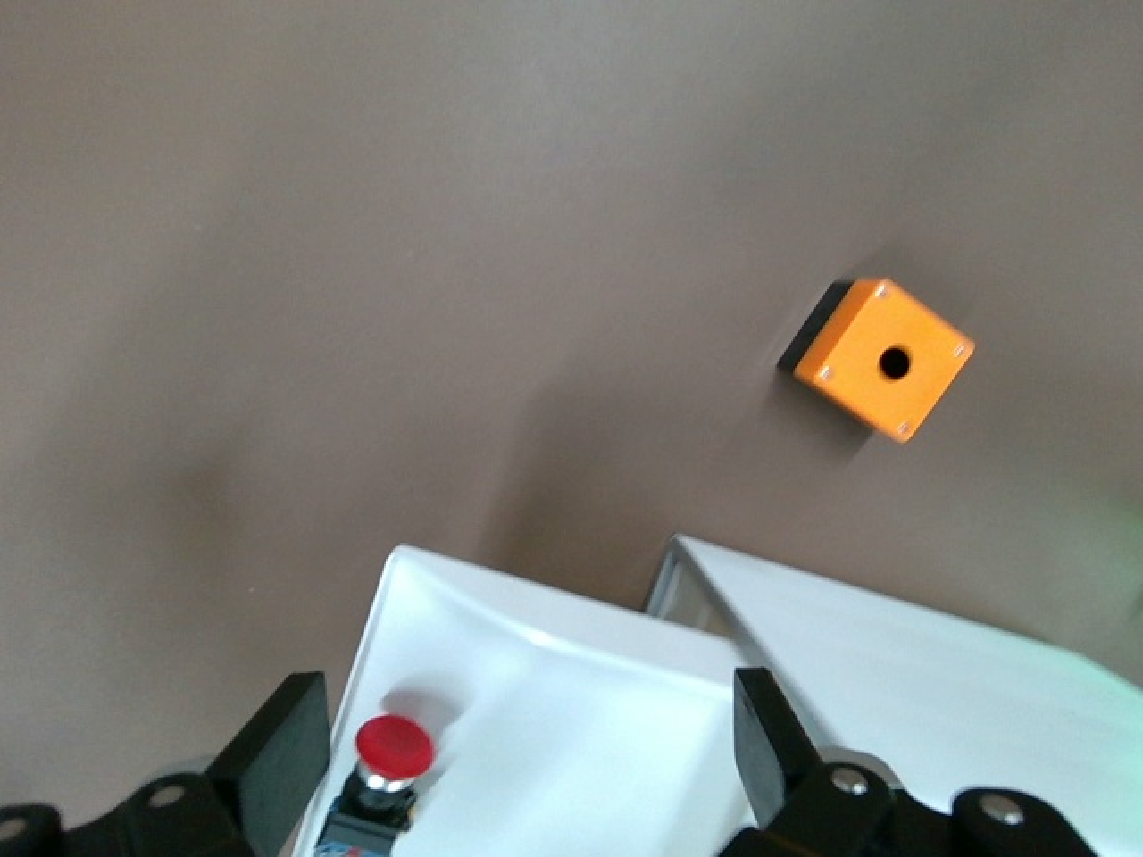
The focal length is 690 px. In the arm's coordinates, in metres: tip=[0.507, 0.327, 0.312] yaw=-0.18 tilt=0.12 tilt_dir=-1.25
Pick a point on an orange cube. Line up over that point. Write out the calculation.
Orange cube: at (883, 357)
Going straight down, the gripper lands at: (528, 419)
Error right in the picture ≈ 0.223 m
Error up in the picture ≈ 0.043 m
Picture right, in the arm's axes = (cos(yaw), sin(yaw)) = (cos(-0.18), sin(-0.18)) = (0.984, -0.179)
Picture up, in the arm's axes = (-sin(yaw), cos(yaw)) = (0.179, 0.984)
Move = error right × picture right + error up × picture up = 0.223 × (0.984, -0.179) + 0.043 × (0.179, 0.984) = (0.227, 0.002) m
Target = tip + move = (0.507, 0.327) + (0.227, 0.002) = (0.734, 0.329) m
Distance to move = √(0.227² + 0.002²) = 0.227 m
Lined up already (within 0.02 m)? 0.227 ≥ 0.02, so no
